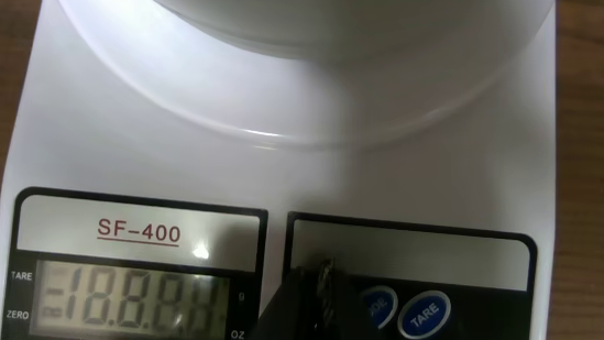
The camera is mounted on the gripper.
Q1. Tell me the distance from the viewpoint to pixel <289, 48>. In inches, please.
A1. 3.8 inches

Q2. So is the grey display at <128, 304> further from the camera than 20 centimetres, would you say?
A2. no

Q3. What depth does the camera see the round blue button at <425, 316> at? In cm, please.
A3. 9.5 centimetres

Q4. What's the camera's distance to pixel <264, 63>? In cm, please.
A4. 9.0 centimetres

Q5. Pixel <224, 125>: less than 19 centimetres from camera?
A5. yes

